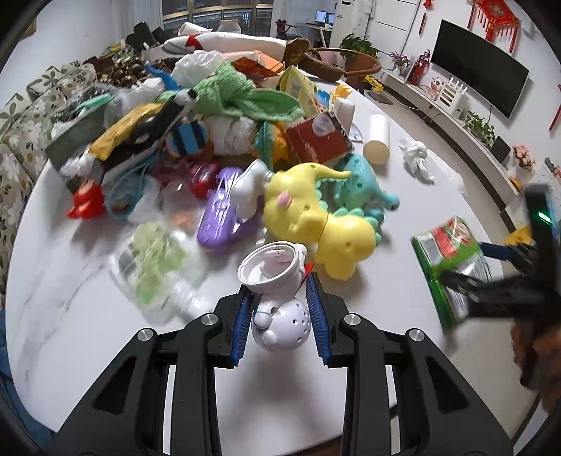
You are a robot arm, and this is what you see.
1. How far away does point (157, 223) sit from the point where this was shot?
7.7 in
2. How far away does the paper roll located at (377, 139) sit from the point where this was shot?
10.0 in
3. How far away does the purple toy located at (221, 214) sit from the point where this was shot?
7.4 in
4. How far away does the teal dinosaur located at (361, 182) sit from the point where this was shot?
7.5 in
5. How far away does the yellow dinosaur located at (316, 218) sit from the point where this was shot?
6.2 in
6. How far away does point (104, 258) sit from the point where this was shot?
6.6 in
